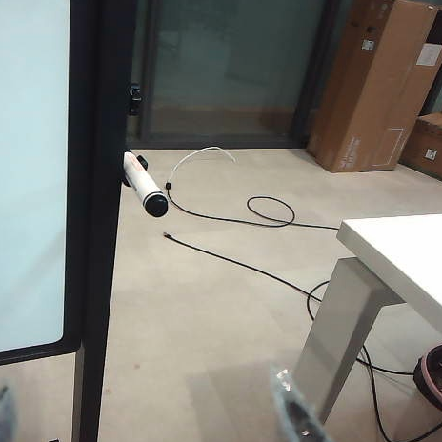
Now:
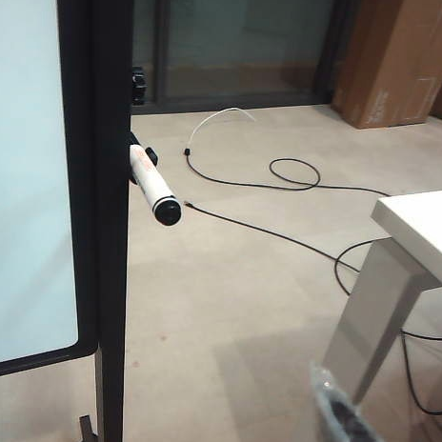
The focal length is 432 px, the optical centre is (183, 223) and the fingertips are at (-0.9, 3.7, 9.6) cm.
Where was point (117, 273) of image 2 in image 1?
[105, 273]
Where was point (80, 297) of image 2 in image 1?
[68, 293]
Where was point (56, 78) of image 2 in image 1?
[63, 79]
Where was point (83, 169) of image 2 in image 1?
[81, 169]
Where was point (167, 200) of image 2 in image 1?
[156, 195]
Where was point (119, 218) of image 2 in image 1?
[110, 219]
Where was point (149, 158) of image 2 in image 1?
[141, 164]
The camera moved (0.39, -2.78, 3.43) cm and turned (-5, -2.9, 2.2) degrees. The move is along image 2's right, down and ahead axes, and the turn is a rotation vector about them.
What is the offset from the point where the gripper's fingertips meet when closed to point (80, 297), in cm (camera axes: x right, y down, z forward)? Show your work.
Same point in image 1: (68, 293)
Lens distortion: small
With the camera's turn undone = (68, 293) rotated by (5, 2.9, -2.2) degrees = (94, 258)
Disparity in y = 258 − 297 = -39 px
Pixels from centre = 258 − 223 = 35 px
Depth = (focal length × move down − pixels from centre × move ahead) / disparity = (432 × (-2.78) − 35 × 3.43) / (-39) = (-1200.96 − 120.05) / (-39) = -1321.01 / (-39) = 33.9 cm
Right of the camera = (x − centre x) × depth / focal length = (80 − 183) × 33.9 / 432 = -8.1 cm
Down from the camera = (y − centre y) × depth / focal length = (297 − 223) × 33.9 / 432 = 5.8 cm
Offset = (right, down, depth) − fingertips = (-8.1, 5.8, 33.9) − (-0.9, 3.7, 9.6) = (-7.2, 2.1, 24.3) cm
Between the fingers? no
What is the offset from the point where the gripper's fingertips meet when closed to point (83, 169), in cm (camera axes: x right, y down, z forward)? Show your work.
Same point in image 1: (81, 169)
Lens distortion: small
With the camera's turn undone = (81, 169) rotated by (5, 2.9, -2.2) degrees = (100, 135)
Disparity in y = 135 − 169 = -34 px
Pixels from centre = 135 − 223 = -88 px
Depth = (focal length × move down − pixels from centre × move ahead) / disparity = (432 × (-2.78) − (-88) × 3.43) / (-34) = (-1200.96 − (-301.84)) / (-34) = -899.12 / (-34) = 26.4 cm
Right of the camera = (x − centre x) × depth / focal length = (83 − 183) × 26.4 / 432 = -6.1 cm
Down from the camera = (y − centre y) × depth / focal length = (169 − 223) × 26.4 / 432 = -3.3 cm
Offset = (right, down, depth) − fingertips = (-6.1, -3.3, 26.4) − (-0.9, 3.7, 9.6) = (-5.2, -7.0, 16.8) cm
Between the fingers? no
